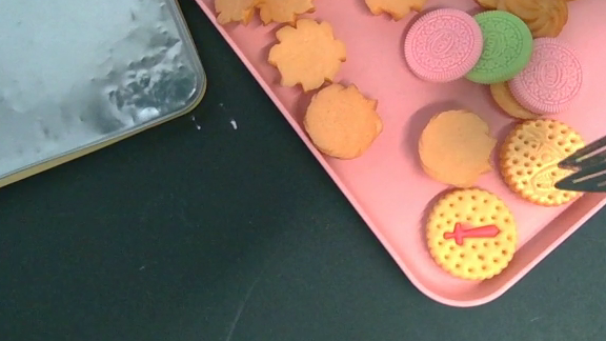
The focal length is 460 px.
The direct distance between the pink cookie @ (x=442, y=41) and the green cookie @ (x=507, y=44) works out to 3.6 cm.
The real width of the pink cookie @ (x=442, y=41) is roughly 4.4 cm.
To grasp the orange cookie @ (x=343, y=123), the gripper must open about 3.9 cm.
